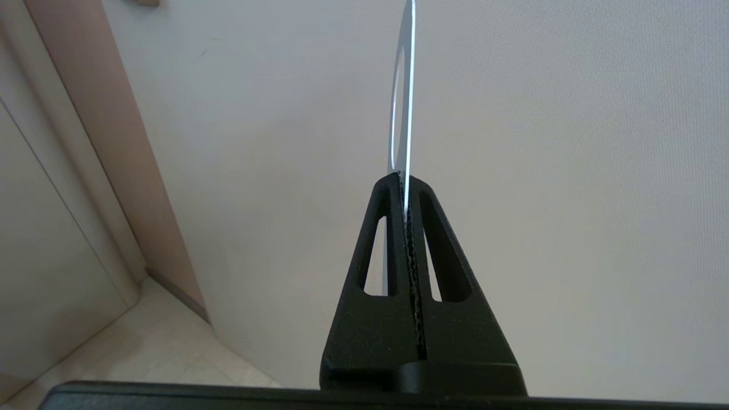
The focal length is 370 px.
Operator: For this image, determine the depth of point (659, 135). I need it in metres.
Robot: about 0.205 m
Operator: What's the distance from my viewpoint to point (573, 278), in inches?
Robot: about 10.9 in
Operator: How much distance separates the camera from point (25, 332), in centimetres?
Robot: about 76.6 cm
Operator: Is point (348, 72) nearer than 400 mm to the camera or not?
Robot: yes
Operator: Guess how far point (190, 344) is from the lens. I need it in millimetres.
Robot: about 911 mm
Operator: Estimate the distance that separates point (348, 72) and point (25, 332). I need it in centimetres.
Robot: about 93.0 cm
